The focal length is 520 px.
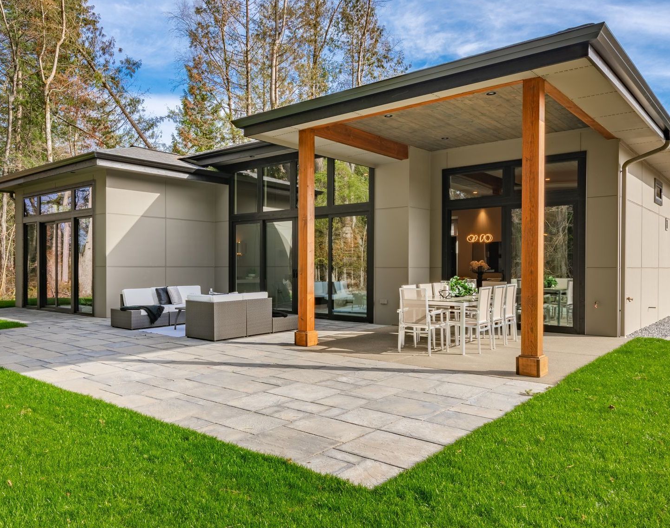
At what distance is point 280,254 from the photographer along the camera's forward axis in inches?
472

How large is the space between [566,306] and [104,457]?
25.8 feet

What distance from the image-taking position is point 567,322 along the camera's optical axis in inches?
349

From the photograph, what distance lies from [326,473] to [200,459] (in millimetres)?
800

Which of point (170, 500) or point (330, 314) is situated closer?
point (170, 500)

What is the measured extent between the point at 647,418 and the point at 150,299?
355 inches

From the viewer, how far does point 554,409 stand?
4.17 meters

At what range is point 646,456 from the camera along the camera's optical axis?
3.15 m

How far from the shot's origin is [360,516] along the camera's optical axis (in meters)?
2.44

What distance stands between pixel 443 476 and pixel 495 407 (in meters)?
1.63

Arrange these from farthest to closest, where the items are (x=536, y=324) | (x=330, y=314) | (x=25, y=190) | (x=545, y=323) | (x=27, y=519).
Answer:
(x=25, y=190) → (x=330, y=314) → (x=545, y=323) → (x=536, y=324) → (x=27, y=519)

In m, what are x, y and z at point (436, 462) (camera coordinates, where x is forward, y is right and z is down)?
(3.06, 0.60, 1.18)

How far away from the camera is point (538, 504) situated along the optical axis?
255 cm

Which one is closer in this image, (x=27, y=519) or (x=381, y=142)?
(x=27, y=519)

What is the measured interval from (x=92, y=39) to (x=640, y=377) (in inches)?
860

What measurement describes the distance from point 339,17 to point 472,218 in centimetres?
992

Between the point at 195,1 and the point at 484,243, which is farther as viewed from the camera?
the point at 195,1

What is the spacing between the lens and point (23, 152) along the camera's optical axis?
18.3 metres

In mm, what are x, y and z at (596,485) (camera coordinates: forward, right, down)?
(2760, 1387, 1175)

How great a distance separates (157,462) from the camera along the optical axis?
3066 mm

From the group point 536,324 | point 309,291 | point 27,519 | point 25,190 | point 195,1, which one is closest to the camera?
point 27,519

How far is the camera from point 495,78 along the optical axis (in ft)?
18.1

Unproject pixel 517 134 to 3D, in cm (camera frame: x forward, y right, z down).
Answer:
(915, 318, -225)
